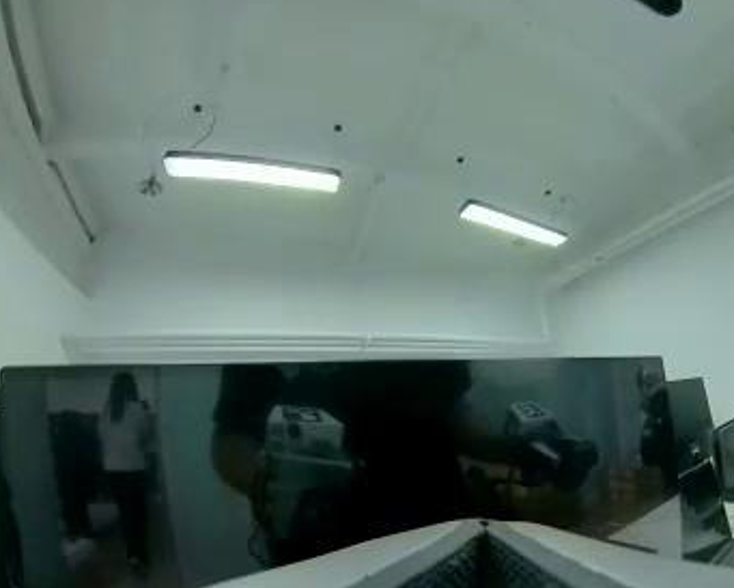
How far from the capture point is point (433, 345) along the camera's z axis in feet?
11.350

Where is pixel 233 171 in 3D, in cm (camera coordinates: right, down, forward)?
(-91.5, -82.4, 228.4)

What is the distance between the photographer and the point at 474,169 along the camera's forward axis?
2986 mm

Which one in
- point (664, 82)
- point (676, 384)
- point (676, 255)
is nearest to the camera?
point (676, 384)

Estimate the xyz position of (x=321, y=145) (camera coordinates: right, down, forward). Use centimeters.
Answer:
(-41.9, -124.0, 283.6)

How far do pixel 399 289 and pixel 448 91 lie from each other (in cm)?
208.5

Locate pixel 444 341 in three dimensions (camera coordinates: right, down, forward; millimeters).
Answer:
(825, 508, 3478)

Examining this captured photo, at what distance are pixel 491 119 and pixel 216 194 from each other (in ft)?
8.378

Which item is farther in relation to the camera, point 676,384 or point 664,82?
point 664,82

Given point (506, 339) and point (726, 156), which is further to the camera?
point (506, 339)

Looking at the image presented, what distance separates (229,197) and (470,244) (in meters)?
2.648

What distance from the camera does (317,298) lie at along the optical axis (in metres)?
3.580

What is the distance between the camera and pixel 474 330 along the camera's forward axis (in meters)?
3.768

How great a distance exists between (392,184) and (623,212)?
8.877 ft

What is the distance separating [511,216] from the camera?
2686mm

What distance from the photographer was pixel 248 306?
134.95 inches

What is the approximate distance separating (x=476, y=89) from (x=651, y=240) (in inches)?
97.80

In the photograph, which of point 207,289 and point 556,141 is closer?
point 556,141

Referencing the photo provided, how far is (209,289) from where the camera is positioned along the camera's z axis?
341.5cm

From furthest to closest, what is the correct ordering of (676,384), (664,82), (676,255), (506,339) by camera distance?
(506,339) > (676,255) > (664,82) > (676,384)

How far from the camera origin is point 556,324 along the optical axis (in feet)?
12.812

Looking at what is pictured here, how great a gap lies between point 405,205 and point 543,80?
5.695 feet

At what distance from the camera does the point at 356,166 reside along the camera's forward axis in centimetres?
302.1
